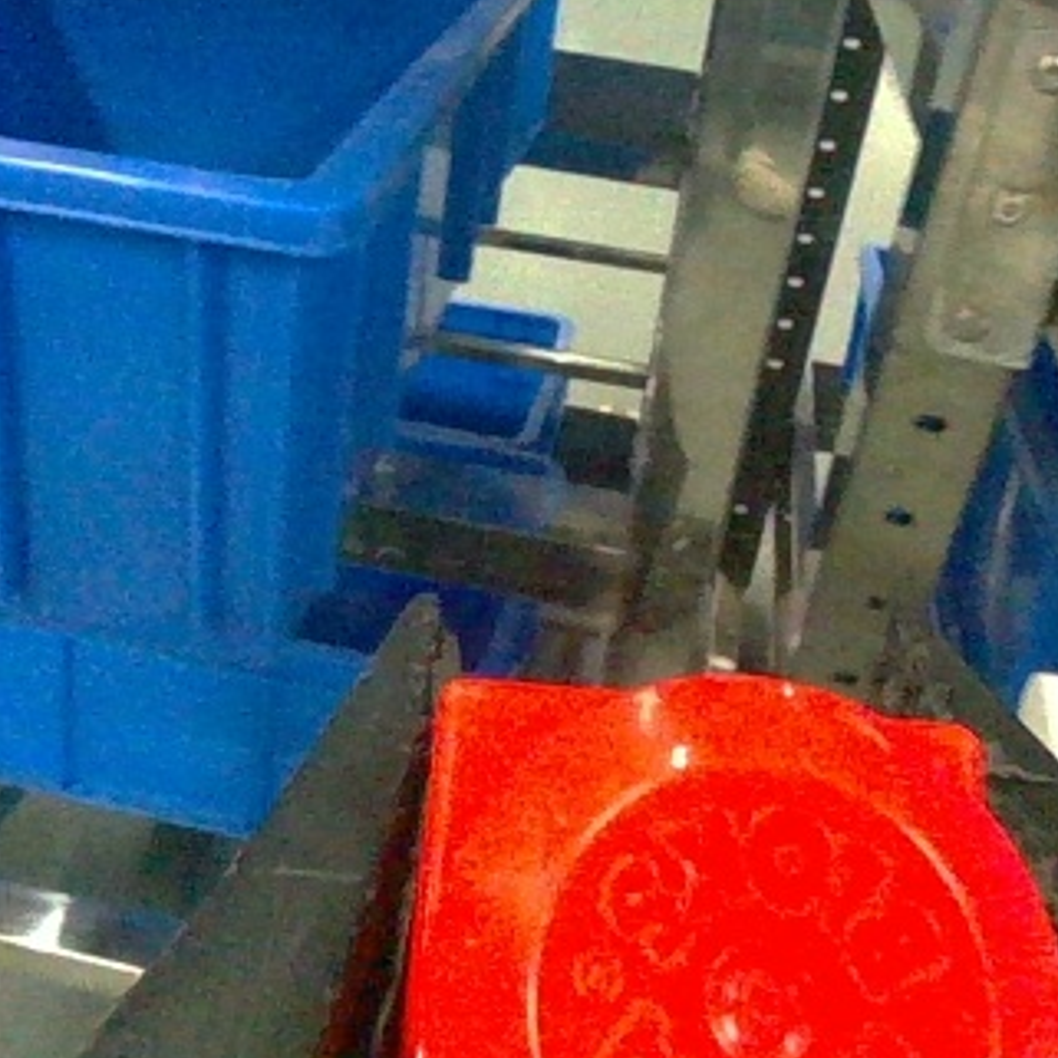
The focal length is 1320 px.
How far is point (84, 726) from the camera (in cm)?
84.2
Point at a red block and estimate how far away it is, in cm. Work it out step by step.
Pixel: (726, 931)
Edge pixels: (416, 889), (1039, 889)
Apparent size = 1039 − 416 = 623 px
Real size ≈ 3.2 cm
Distance = focal length × real size ÷ apparent size = 1320 × 3.2 ÷ 623 = 6.8 cm
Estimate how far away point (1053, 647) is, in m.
0.587
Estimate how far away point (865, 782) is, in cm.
7.0
